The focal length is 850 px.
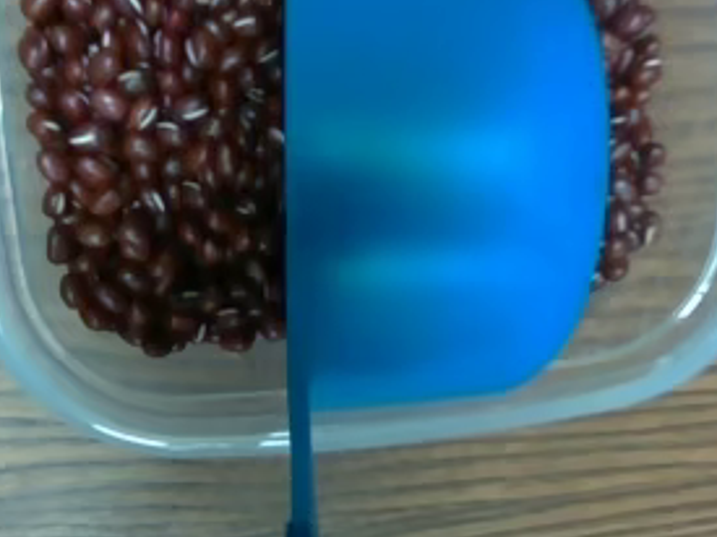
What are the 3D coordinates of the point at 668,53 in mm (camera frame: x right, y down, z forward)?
(86, -60, 242)

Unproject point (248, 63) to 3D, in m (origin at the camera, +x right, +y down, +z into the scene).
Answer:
(-0.022, -0.041, 0.173)

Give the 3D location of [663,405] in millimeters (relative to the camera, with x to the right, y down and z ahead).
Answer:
(93, 42, 260)

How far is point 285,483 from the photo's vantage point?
238 mm

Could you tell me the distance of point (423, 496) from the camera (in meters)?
0.25

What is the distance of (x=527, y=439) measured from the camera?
25.2cm

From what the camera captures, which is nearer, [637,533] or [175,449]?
[175,449]

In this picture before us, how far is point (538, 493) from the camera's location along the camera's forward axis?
0.26 metres

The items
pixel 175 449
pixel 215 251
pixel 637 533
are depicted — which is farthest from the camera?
pixel 637 533

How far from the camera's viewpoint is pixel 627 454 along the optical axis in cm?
25.9

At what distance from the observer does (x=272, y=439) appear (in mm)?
162

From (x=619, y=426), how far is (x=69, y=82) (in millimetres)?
185

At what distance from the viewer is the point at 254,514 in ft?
0.78

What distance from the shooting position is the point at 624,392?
0.17 m

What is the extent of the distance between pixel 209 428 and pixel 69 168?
0.06 metres

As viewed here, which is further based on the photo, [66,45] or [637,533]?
[637,533]

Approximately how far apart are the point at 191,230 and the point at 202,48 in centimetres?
3.6

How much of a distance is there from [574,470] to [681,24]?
13.2cm

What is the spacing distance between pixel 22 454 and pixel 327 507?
0.09 metres

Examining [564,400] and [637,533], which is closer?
[564,400]

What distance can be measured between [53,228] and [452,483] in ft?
0.46

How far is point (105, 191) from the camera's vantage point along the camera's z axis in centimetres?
17.0

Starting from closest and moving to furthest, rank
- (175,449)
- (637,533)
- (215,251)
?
1. (175,449)
2. (215,251)
3. (637,533)
